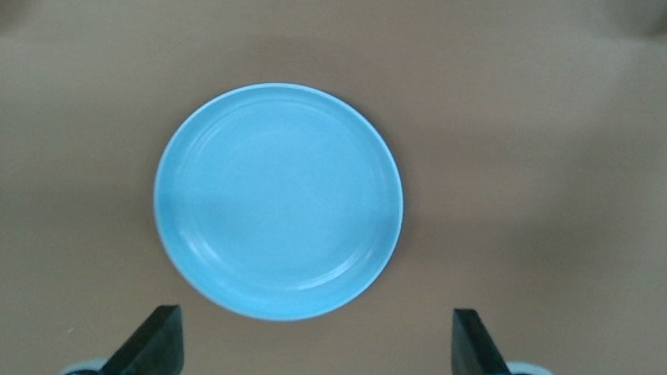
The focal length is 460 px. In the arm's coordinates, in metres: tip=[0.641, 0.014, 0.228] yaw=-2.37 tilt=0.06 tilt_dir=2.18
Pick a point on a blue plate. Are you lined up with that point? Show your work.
Blue plate: pixel (278, 201)
Going straight down, the gripper lands at: (338, 179)
Gap right in the image ≈ -0.051 m
Gap up in the image ≈ -0.019 m
Image right, in the arm's axes = (cos(yaw), sin(yaw)) = (cos(-2.37), sin(-2.37)) = (-0.717, -0.697)
Image up, in the arm's axes = (-sin(yaw), cos(yaw)) = (0.697, -0.717)
Move = gap right · image right + gap up · image up = -0.051 · (-0.717, -0.697) + (-0.019) · (0.697, -0.717) = (0.023, 0.049) m
Target = tip + move = (0.641, 0.014) + (0.023, 0.049) = (0.664, 0.063) m
Length of the move = √(0.023² + 0.049²) = 0.054 m
Lined up (within 0.02 m)? 0.054 ≥ 0.02, so no
